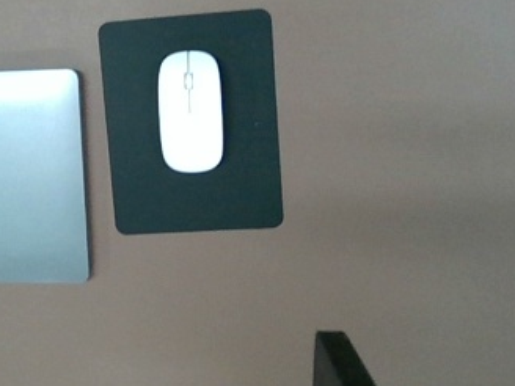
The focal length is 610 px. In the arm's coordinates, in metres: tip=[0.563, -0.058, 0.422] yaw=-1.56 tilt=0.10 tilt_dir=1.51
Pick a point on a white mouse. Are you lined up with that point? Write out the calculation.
White mouse: at (190, 110)
Going straight down, the gripper lands at: (205, 162)
Error right in the picture ≈ -0.013 m
Error up in the picture ≈ 0.049 m
Picture right, in the arm's axes = (cos(yaw), sin(yaw)) = (cos(-1.56), sin(-1.56)) = (0.011, -1.000)
Picture up, in the arm's axes = (-sin(yaw), cos(yaw)) = (1.000, 0.011)
Move = error right * picture right + error up * picture up = -0.013 * (0.011, -1.000) + 0.049 * (1.000, 0.011) = (0.049, 0.014) m
New position = tip + move = (0.563, -0.058) + (0.049, 0.014) = (0.612, -0.044) m
Distance to move = sqrt(0.049^2 + 0.014^2) = 0.051 m
Lined up (within 0.02 m)? 0.051 >= 0.02, so no
